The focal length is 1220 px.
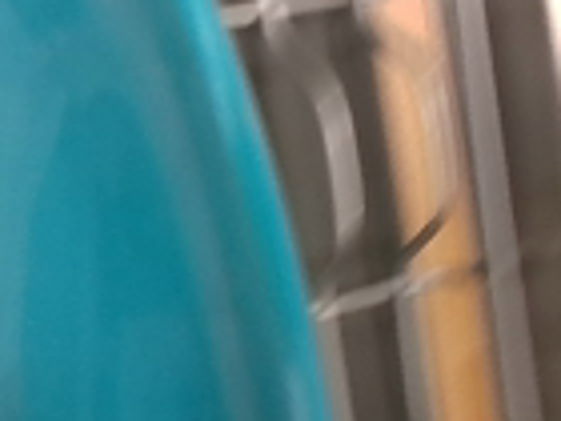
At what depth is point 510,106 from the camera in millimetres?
337

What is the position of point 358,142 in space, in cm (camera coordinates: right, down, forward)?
(2.5, -2.2, 39.9)

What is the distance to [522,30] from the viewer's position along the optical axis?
331mm

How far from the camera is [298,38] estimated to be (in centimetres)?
38.6

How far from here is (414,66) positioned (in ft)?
1.345

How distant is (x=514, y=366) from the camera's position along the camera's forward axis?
0.348m

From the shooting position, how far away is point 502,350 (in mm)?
350

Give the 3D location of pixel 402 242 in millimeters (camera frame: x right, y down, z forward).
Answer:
(41, 11, 409)

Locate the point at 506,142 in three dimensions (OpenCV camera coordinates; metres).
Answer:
(0.062, -0.019, 0.340)

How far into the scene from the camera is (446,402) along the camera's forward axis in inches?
16.47

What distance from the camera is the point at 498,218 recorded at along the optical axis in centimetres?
34.6

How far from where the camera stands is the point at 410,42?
41.1cm
